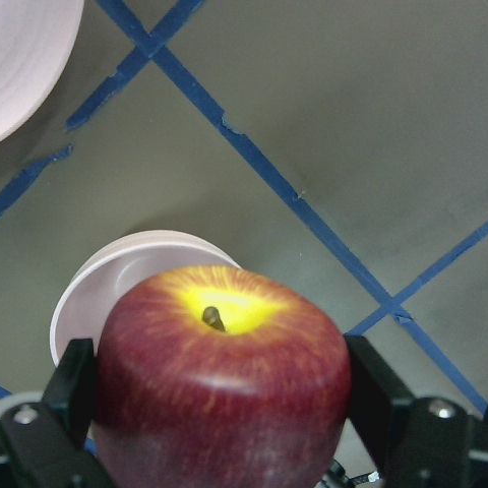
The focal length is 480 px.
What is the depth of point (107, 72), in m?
0.249
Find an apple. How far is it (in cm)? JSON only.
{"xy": [226, 378], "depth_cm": 11.4}
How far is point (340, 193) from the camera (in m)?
0.294
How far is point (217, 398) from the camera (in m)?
0.112
